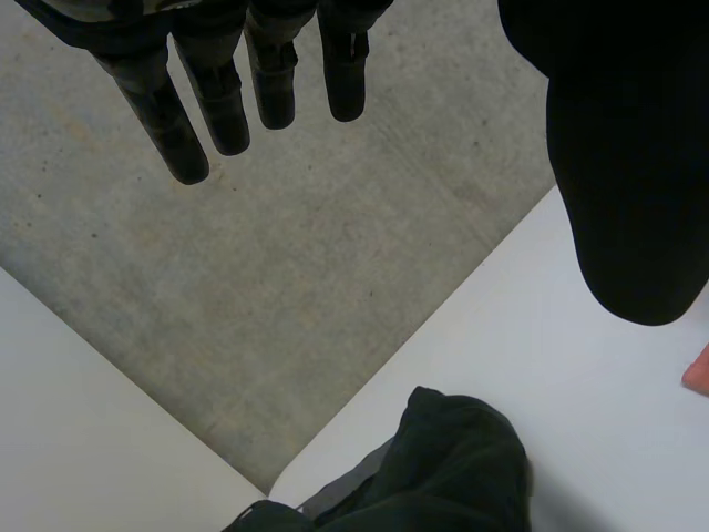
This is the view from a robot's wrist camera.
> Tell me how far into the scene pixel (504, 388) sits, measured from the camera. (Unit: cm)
About 42.9 cm.
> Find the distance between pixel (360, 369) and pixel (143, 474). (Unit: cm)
About 34.9 cm.
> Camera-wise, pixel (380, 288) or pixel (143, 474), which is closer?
Pixel (143, 474).
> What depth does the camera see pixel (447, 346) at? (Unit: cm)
About 60.3 cm.
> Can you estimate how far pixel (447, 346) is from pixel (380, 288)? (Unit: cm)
About 17.0 cm.
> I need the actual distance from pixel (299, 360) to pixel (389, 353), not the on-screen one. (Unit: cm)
About 15.1 cm.
